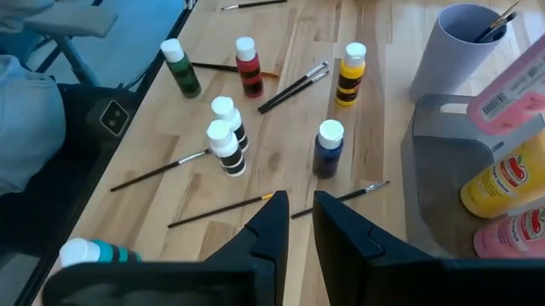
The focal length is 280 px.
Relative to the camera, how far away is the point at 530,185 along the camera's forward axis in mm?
253

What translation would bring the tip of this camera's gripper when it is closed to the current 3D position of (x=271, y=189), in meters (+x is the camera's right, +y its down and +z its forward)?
(-0.020, 0.031, 0.267)

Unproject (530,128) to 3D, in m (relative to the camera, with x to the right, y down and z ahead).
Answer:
(0.294, -0.028, 0.318)

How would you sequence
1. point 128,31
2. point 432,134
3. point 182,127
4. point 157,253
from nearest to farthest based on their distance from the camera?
point 157,253
point 432,134
point 182,127
point 128,31

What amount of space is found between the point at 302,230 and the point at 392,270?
309 millimetres

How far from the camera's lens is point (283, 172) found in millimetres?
387

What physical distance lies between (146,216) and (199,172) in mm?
90

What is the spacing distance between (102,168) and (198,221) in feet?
0.585

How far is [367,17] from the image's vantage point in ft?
1.743

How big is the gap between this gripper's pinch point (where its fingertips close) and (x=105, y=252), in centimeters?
27.2

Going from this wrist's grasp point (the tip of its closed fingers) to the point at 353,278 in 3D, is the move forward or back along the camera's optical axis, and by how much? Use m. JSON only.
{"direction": "back", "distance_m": 0.045}

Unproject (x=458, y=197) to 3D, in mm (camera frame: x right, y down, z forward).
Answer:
(231, 58, 350)

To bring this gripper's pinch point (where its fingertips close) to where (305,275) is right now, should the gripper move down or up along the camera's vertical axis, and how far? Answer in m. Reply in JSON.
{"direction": "down", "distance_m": 0.126}

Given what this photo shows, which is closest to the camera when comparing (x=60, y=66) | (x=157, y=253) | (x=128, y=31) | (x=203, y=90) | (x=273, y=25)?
(x=157, y=253)

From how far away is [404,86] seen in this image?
0.446 metres

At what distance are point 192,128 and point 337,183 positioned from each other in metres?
0.236

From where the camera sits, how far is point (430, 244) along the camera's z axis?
32.3 cm

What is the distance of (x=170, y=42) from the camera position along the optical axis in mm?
387

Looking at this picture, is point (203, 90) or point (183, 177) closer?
point (183, 177)

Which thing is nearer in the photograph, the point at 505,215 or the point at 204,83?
the point at 505,215

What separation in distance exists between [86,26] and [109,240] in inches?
23.63

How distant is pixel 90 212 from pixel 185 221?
138 millimetres

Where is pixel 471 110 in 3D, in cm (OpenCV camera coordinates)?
(21.0, -4.6, 29.6)

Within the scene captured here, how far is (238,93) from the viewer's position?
46.2 centimetres

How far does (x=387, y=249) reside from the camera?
0.061m

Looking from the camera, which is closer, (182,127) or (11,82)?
(182,127)

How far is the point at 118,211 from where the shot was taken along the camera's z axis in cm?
37.5
